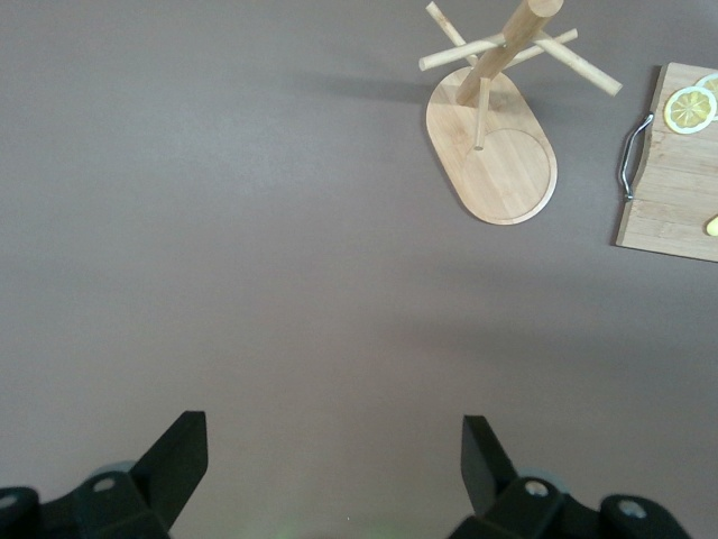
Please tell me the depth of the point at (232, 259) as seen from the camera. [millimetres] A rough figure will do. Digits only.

626

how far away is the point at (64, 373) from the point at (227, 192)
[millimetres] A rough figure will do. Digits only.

383

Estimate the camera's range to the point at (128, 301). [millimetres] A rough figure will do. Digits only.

642

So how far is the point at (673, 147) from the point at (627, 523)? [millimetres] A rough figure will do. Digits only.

632

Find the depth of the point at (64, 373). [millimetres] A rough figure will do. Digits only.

664

